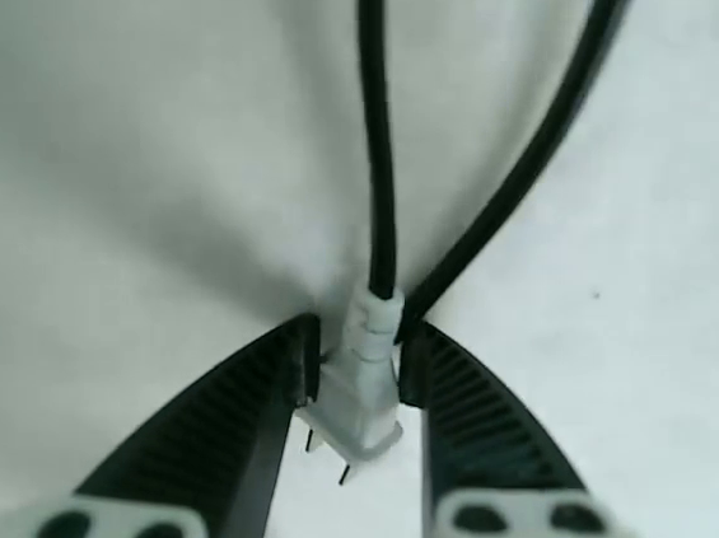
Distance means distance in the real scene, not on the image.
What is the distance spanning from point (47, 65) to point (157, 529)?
0.06m

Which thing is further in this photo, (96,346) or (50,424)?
(50,424)

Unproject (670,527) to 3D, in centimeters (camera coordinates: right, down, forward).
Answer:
(8.7, 7.2, 16.2)

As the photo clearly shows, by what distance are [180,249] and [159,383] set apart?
0.147 feet

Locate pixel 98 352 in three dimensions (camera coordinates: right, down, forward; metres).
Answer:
(-0.057, 0.018, 0.126)

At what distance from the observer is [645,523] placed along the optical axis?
0.16 m

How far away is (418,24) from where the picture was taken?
0.07 metres

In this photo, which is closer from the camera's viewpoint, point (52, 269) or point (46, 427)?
point (52, 269)

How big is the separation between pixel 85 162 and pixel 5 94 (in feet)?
0.04

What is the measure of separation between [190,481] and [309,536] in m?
0.12

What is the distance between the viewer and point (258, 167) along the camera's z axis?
0.288ft

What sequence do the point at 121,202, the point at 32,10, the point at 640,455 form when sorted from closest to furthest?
the point at 32,10 → the point at 121,202 → the point at 640,455

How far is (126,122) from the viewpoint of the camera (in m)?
0.08

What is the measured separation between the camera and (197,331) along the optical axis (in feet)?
0.39

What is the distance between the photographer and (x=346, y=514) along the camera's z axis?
17.6 cm

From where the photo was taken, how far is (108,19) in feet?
0.24

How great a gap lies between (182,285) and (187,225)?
0.052 feet

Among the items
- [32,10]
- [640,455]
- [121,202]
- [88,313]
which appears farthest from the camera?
[640,455]

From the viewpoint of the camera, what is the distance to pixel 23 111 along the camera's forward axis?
84mm

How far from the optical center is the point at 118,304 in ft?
0.37

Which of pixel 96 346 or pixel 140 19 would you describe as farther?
pixel 96 346

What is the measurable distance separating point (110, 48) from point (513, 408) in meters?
0.08

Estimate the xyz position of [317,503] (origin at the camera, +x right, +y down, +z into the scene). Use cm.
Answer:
(-1.3, 7.0, 17.3)
